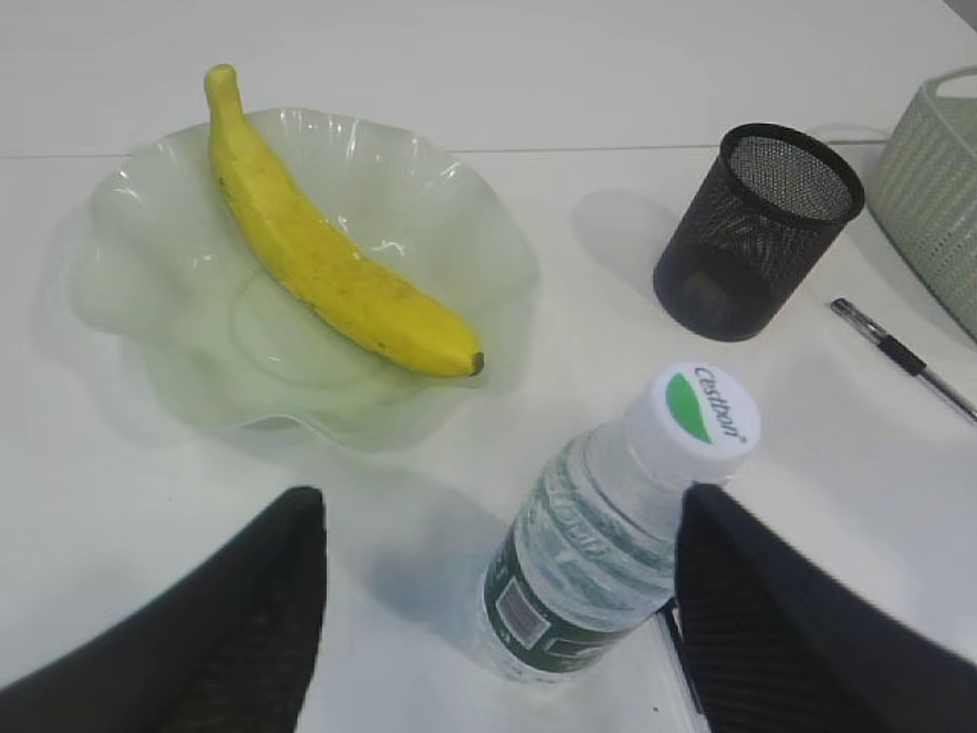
Measured horizontally, which side edge of the photo is a shorter distance from the basket located at (924, 184): right or left?
right

Which way should the wrist camera pan, right or left, to push the basket located at (924, 184) out of the image soonest?
left

Was the camera aimed too far right to have the bottle cap located at (693, 423) centred?
no

